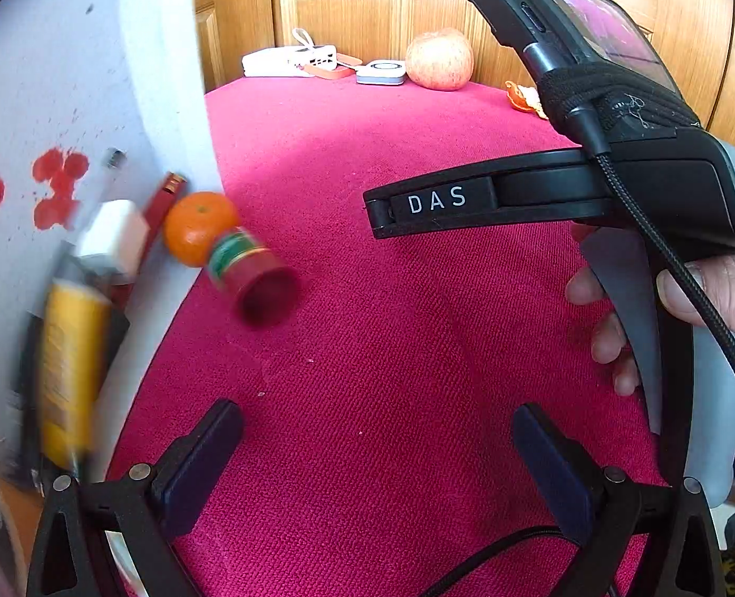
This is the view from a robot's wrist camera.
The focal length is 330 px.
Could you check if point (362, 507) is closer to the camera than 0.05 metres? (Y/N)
N

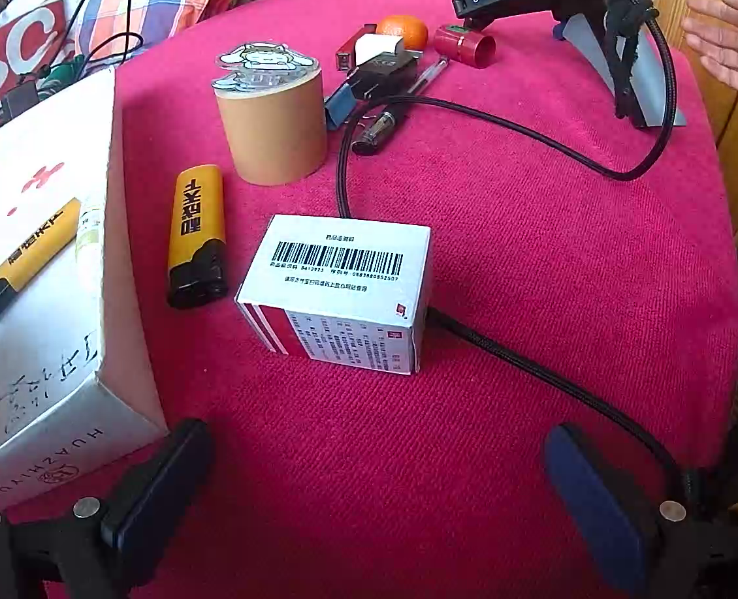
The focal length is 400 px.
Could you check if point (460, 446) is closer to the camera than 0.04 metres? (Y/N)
N

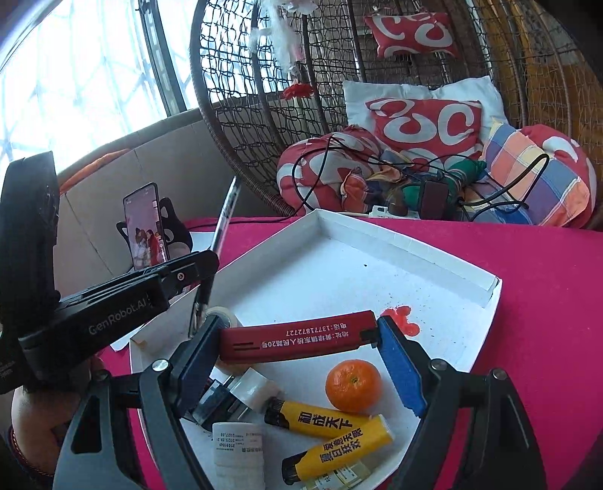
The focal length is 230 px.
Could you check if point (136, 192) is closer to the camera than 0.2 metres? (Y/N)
N

